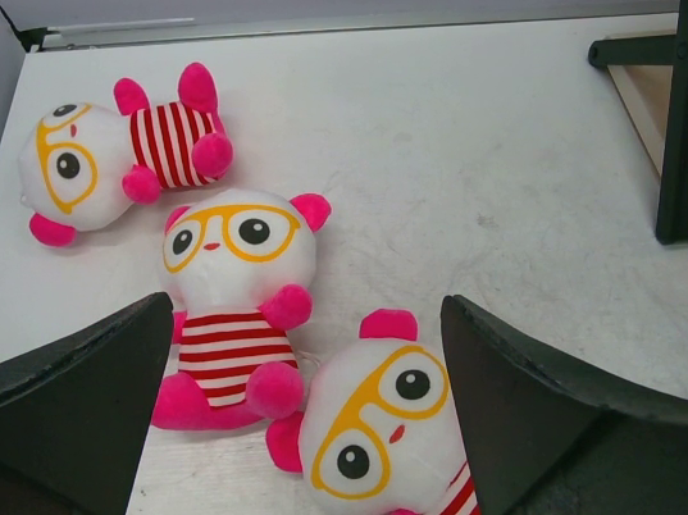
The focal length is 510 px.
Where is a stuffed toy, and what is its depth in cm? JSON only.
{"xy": [92, 160], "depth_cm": 41.4}
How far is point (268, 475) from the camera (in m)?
0.370
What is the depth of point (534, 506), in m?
0.083
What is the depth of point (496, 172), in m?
0.482
